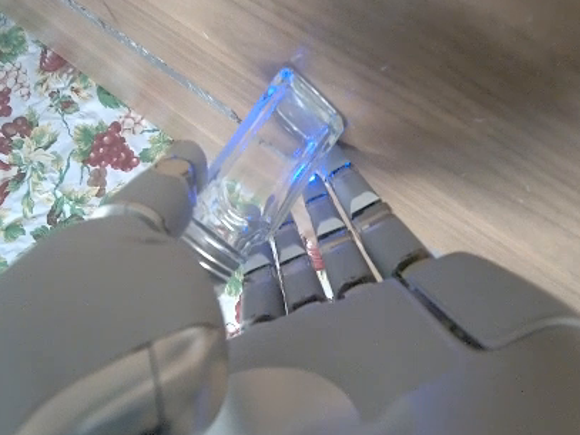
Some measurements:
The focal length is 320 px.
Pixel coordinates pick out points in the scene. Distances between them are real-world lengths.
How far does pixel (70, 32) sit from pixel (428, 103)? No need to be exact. About 45 centimeters.
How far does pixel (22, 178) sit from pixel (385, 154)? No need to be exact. About 64 centimeters.
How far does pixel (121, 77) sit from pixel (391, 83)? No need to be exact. About 39 centimeters.
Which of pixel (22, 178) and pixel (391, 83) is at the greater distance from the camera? Pixel (22, 178).
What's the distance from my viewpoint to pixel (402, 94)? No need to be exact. About 12 centimeters.
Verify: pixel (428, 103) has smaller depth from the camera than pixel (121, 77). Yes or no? Yes.
